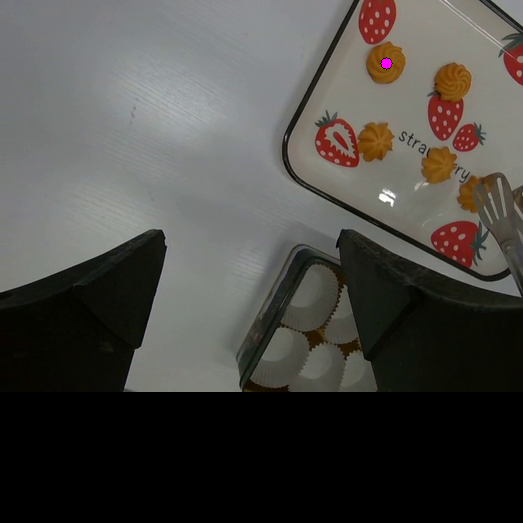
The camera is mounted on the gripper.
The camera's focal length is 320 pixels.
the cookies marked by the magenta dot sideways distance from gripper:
0.134 m right
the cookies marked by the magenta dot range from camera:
0.330 m
